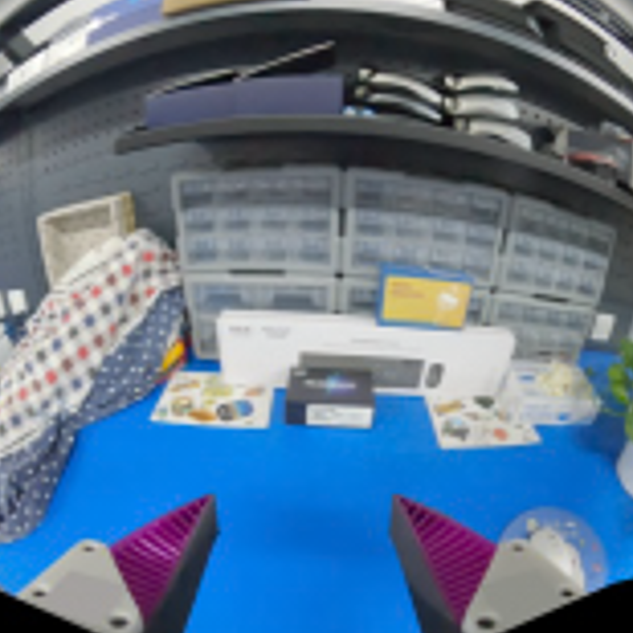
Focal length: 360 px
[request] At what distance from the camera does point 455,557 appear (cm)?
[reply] 9.0
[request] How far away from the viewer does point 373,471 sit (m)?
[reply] 0.478
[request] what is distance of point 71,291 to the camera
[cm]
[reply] 57.5
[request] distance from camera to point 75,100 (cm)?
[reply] 59.0
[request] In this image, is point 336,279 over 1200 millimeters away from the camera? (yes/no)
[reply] no
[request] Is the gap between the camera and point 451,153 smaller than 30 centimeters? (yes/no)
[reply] no
